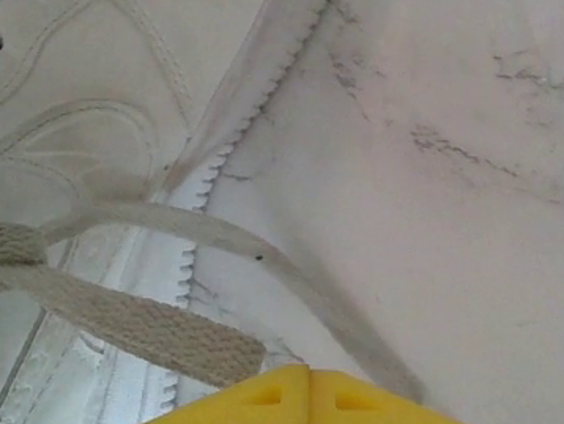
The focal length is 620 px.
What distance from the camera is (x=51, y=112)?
135 mm

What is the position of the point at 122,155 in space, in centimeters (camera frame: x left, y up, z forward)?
(3.7, 1.4, 14.6)

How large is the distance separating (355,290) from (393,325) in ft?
0.05

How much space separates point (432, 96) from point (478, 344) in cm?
6.7

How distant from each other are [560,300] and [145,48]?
0.12 metres

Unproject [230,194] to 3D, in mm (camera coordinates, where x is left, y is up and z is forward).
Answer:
(16, 6, 200)

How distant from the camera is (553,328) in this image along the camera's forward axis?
0.500 feet

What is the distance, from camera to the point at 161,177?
6.36 inches

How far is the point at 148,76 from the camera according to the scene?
0.14 m

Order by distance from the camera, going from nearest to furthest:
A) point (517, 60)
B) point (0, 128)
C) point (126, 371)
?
1. point (0, 128)
2. point (517, 60)
3. point (126, 371)

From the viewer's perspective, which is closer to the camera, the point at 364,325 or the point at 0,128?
the point at 0,128

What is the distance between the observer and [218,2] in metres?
0.15

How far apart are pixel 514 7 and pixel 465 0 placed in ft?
0.04

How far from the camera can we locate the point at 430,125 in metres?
0.17

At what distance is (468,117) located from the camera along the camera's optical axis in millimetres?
163

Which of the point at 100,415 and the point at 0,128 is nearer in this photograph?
the point at 0,128

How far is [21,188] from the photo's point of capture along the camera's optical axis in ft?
0.44

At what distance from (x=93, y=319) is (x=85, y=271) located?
4.5 cm

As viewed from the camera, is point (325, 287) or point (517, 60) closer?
point (517, 60)

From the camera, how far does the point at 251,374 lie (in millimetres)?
108

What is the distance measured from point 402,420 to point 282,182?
0.12 metres

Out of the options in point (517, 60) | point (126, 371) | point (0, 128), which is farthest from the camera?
point (126, 371)

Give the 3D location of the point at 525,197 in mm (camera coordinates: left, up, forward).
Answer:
(-62, 4, 156)
